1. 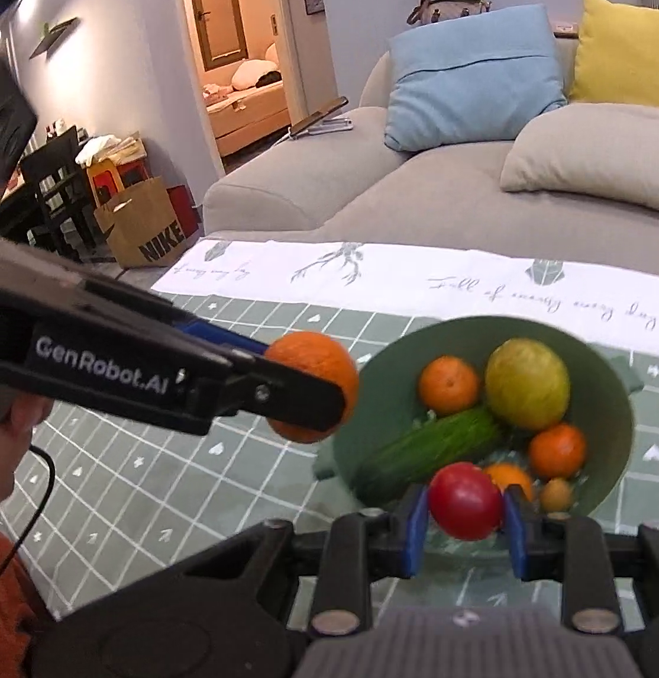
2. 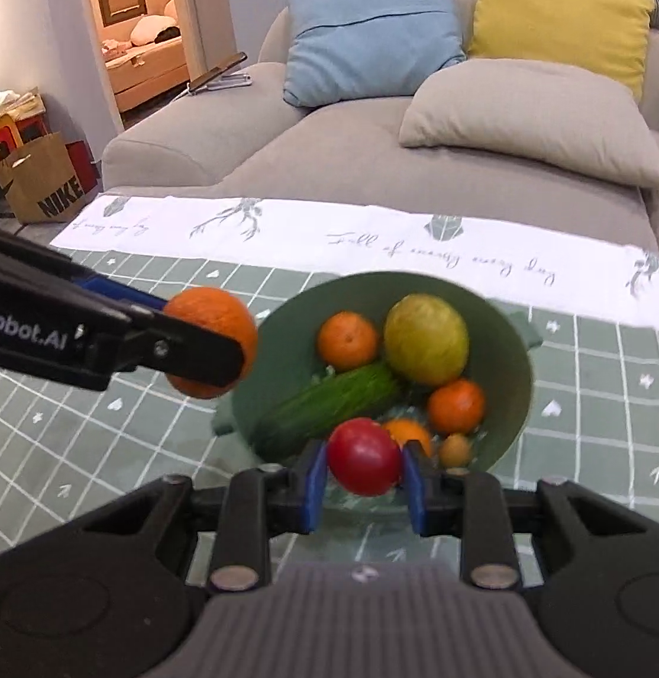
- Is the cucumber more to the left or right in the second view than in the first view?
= left
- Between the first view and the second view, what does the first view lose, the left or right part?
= right
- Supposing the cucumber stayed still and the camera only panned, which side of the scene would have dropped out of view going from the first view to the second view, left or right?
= left
